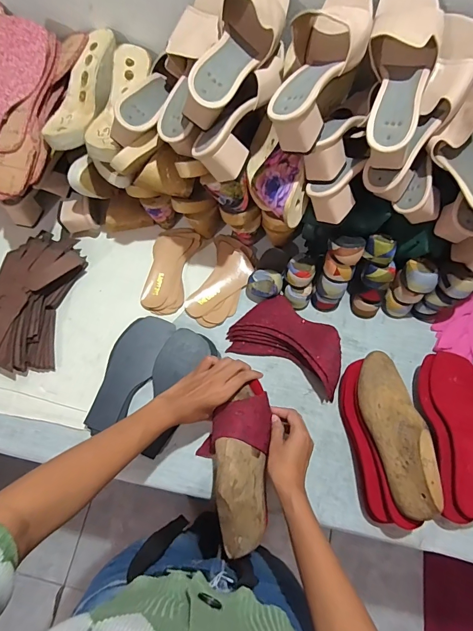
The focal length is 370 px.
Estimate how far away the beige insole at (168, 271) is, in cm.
71.2
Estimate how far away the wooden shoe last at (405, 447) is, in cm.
54.1
